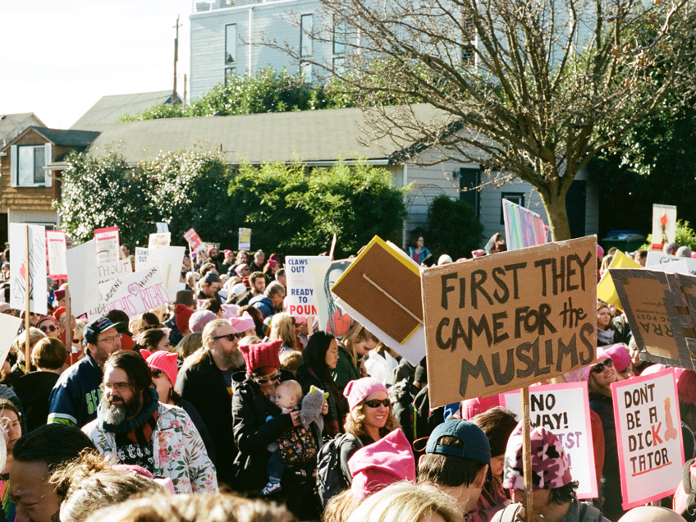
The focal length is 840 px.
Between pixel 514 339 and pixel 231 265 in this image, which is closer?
pixel 514 339

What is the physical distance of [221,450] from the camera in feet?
19.3

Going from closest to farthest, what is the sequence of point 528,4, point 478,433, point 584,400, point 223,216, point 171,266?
1. point 478,433
2. point 584,400
3. point 171,266
4. point 528,4
5. point 223,216

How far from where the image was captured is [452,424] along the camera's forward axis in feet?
11.7

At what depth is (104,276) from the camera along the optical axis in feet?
36.3

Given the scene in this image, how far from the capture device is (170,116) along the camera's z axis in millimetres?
51175

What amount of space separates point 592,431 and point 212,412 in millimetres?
2660

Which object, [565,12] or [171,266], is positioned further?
[565,12]

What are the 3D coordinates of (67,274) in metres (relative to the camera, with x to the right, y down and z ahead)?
(-3.22, 0.16, 9.72)

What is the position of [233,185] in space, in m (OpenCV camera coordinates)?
(-3.57, -2.35, 26.31)

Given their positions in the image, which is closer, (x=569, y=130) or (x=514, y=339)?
(x=514, y=339)

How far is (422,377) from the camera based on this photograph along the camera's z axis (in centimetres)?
628

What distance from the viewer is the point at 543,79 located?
15772 mm

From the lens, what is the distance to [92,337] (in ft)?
18.8

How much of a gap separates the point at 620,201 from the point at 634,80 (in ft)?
51.5

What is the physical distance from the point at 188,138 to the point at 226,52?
860 inches

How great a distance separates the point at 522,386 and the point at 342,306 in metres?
2.22

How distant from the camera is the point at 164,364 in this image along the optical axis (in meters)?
6.02

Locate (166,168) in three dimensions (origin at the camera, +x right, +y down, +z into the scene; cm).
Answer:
(-612, -311, 2841)

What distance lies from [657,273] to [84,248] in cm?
686

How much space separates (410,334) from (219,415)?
1.54 meters

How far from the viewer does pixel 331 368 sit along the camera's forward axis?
21.9ft

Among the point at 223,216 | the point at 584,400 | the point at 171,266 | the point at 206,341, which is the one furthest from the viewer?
the point at 223,216
